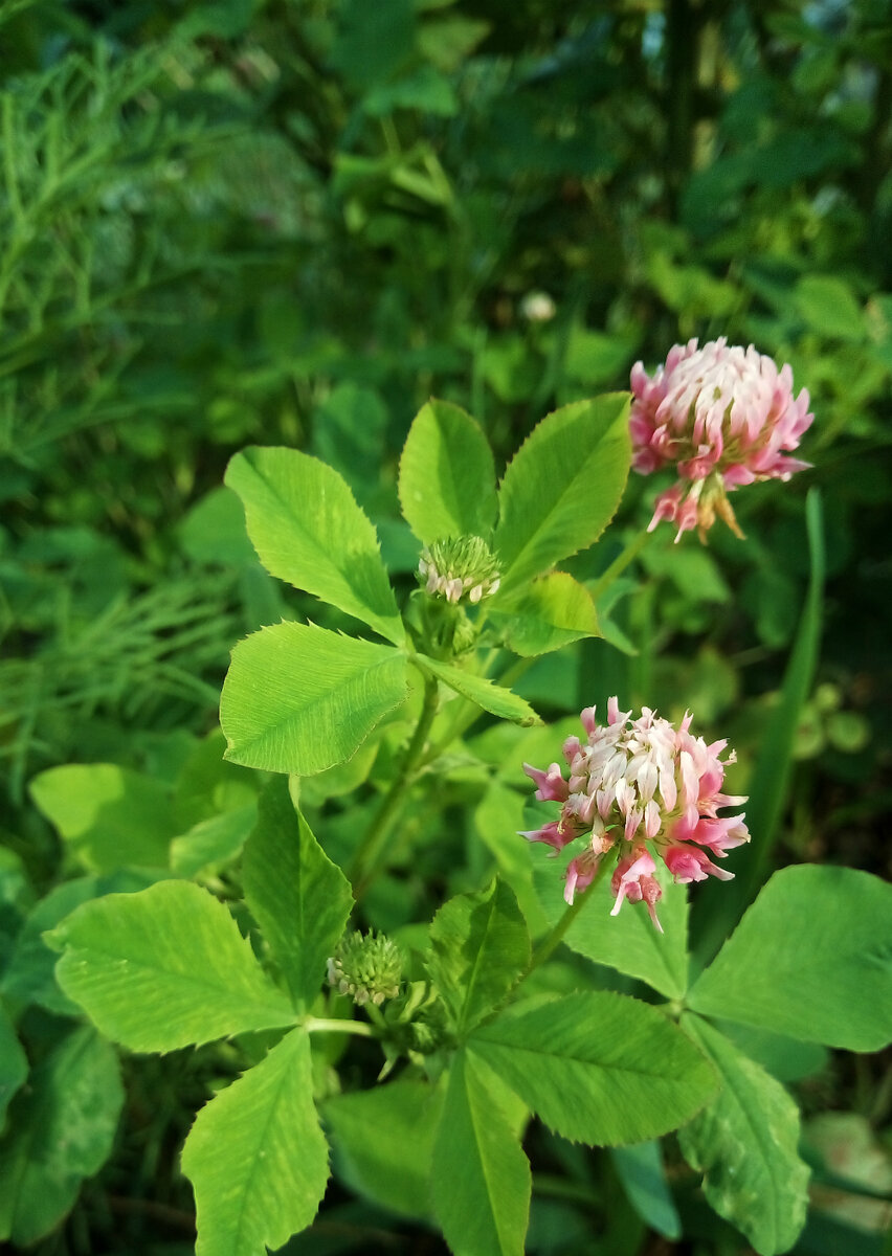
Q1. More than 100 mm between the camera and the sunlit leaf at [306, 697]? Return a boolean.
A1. true

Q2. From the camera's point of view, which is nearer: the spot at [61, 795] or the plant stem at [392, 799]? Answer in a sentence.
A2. The plant stem at [392, 799] sits closer.

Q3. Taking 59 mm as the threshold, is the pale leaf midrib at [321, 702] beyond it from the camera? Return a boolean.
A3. true

